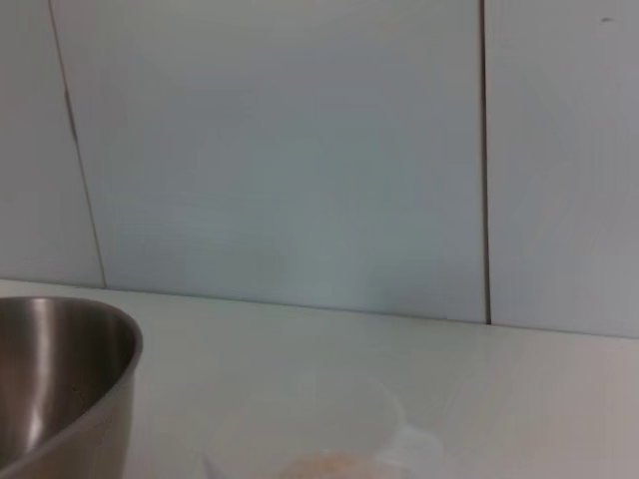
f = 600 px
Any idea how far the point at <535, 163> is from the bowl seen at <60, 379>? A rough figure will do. 33 cm
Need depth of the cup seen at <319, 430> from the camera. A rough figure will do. 35 cm
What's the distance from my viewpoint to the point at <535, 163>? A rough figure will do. 42 cm
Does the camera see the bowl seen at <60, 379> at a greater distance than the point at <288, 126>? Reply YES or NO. NO
